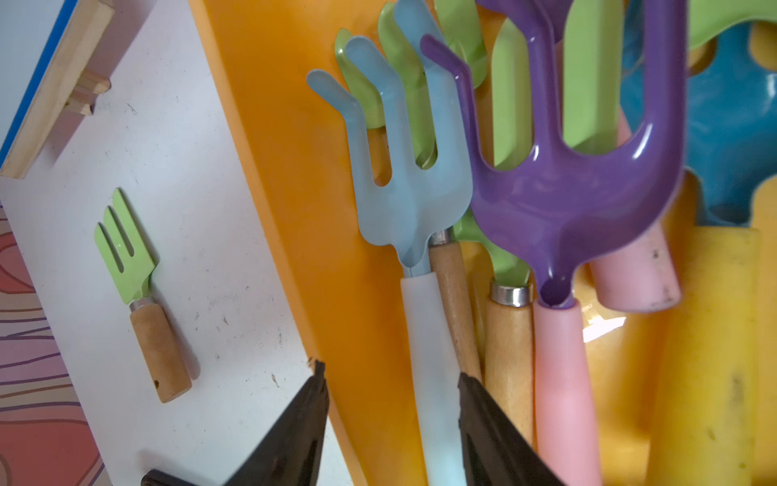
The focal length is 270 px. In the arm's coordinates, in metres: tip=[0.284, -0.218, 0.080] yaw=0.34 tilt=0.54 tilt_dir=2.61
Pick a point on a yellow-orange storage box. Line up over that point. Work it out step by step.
Yellow-orange storage box: pixel (295, 167)
Where the gripper would land: (408, 360)
Error right in the image ≈ -0.048 m
Error up in the image ≈ 0.077 m
Image right, in the arm's axes = (cos(yaw), sin(yaw)) = (cos(0.34), sin(0.34)) = (0.943, 0.333)
Image up, in the arm's axes = (-sin(yaw), cos(yaw)) = (-0.333, 0.943)
Move = error right * image right + error up * image up = -0.048 * (0.943, 0.333) + 0.077 * (-0.333, 0.943) = (-0.071, 0.057) m
Goal = tip + move = (0.284, -0.218) + (-0.071, 0.057) = (0.213, -0.161) m
Length of the move = sqrt((-0.071)^2 + 0.057^2) = 0.091 m
Lined up to begin with (within 0.02 m)? 0.091 >= 0.02, so no
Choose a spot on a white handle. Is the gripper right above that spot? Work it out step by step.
White handle: pixel (437, 348)
Where the gripper would land: (408, 360)
Error right in the image ≈ 0.012 m
Error up in the image ≈ 0.006 m
Image right, in the arm's axes = (cos(yaw), sin(yaw)) = (cos(0.34), sin(0.34)) = (0.943, 0.333)
Image up, in the arm's axes = (-sin(yaw), cos(yaw)) = (-0.333, 0.943)
Move = error right * image right + error up * image up = 0.012 * (0.943, 0.333) + 0.006 * (-0.333, 0.943) = (0.009, 0.010) m
Goal = tip + move = (0.284, -0.218) + (0.009, 0.010) = (0.293, -0.208) m
Length of the move = sqrt(0.009^2 + 0.010^2) = 0.013 m
Lined up (within 0.02 m)? 0.013 < 0.02, so yes
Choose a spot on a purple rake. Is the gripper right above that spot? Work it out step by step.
Purple rake: pixel (567, 201)
Where the gripper would land: (408, 360)
Error right in the image ≈ 0.058 m
Error up in the image ≈ 0.062 m
Image right, in the arm's axes = (cos(yaw), sin(yaw)) = (cos(0.34), sin(0.34)) = (0.943, 0.333)
Image up, in the arm's axes = (-sin(yaw), cos(yaw)) = (-0.333, 0.943)
Move = error right * image right + error up * image up = 0.058 * (0.943, 0.333) + 0.062 * (-0.333, 0.943) = (0.034, 0.078) m
Goal = tip + move = (0.284, -0.218) + (0.034, 0.078) = (0.318, -0.140) m
Length of the move = sqrt(0.034^2 + 0.078^2) = 0.085 m
Lined up (within 0.02 m)? 0.085 >= 0.02, so no
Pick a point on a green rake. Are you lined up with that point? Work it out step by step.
Green rake: pixel (126, 261)
Where the gripper would land: (408, 360)
Error right in the image ≈ -0.296 m
Error up in the image ≈ 0.020 m
Image right, in the arm's axes = (cos(yaw), sin(yaw)) = (cos(0.34), sin(0.34)) = (0.943, 0.333)
Image up, in the arm's axes = (-sin(yaw), cos(yaw)) = (-0.333, 0.943)
Move = error right * image right + error up * image up = -0.296 * (0.943, 0.333) + 0.020 * (-0.333, 0.943) = (-0.286, -0.080) m
Goal = tip + move = (0.284, -0.218) + (-0.286, -0.080) = (-0.002, -0.298) m
Length of the move = sqrt((-0.286)^2 + (-0.080)^2) = 0.297 m
Lined up (within 0.02 m)? 0.297 >= 0.02, so no
